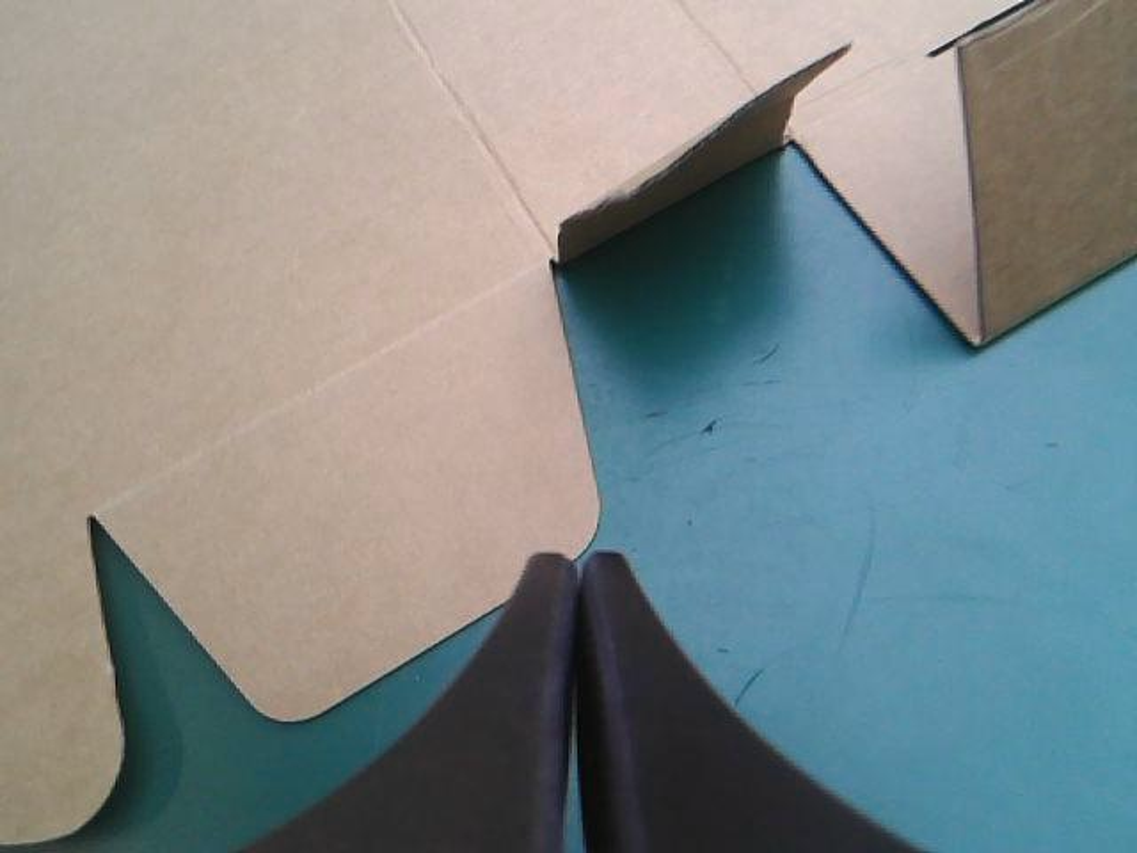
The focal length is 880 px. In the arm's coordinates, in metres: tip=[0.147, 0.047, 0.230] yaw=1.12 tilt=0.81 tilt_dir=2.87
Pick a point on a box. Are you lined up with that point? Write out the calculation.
Box: at (302, 269)
Spot straight below the gripper: (656, 708)
Offset right in the image: about -0.130 m
Offset up in the image: about 0.155 m
Image right, in the arm's axes = (cos(yaw), sin(yaw)) = (cos(1.12), sin(1.12)) = (0.436, 0.900)
Image up, in the arm's axes = (-sin(yaw), cos(yaw)) = (-0.900, 0.436)
Move = offset right * image right + offset up * image up = -0.130 * (0.436, 0.900) + 0.155 * (-0.900, 0.436) = (-0.196, -0.049) m
Goal = tip + move = (0.147, 0.047) + (-0.196, -0.049) = (-0.049, -0.002) m
Length of the move = sqrt((-0.196)^2 + (-0.049)^2) = 0.202 m
Lined up (within 0.02 m)? 0.202 >= 0.02, so no
